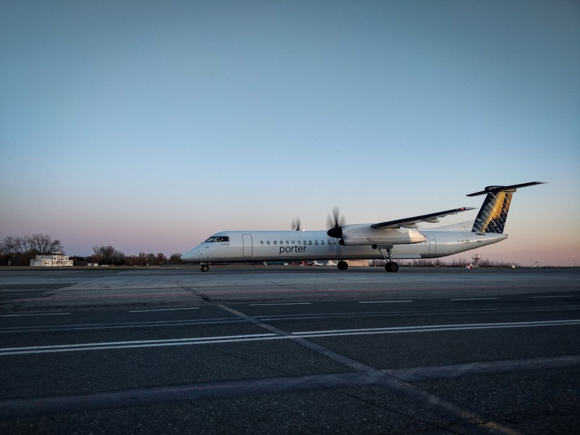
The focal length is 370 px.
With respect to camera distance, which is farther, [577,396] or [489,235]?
[489,235]

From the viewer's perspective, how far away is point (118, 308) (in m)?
8.76

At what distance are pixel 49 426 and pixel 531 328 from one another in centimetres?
687

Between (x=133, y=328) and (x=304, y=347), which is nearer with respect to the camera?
(x=304, y=347)

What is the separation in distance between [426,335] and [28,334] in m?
6.20

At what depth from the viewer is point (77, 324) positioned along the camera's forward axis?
6.71m

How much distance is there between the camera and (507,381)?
12.0 ft

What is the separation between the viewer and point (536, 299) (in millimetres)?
10516

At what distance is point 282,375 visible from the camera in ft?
12.5

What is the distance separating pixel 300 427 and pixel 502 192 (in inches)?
1538

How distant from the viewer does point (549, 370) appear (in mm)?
4008

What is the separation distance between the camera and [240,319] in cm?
709

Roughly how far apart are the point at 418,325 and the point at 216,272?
21.4 m

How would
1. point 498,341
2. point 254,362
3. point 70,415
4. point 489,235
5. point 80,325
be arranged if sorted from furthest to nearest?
point 489,235 > point 80,325 > point 498,341 > point 254,362 > point 70,415

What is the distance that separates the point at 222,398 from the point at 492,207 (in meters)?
38.5

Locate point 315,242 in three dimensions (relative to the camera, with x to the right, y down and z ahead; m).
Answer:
(2.20, 2.20, 32.78)

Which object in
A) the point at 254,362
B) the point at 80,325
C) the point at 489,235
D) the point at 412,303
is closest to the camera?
the point at 254,362

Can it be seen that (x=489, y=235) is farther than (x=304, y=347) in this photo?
Yes

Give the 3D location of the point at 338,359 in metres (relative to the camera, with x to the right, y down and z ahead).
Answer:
(0.57, 1.66, 4.38)

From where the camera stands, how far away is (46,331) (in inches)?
239

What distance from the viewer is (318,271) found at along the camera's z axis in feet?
89.4

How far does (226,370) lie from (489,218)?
37926mm

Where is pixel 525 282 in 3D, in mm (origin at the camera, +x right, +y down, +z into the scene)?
(10460, 2880, 16578)
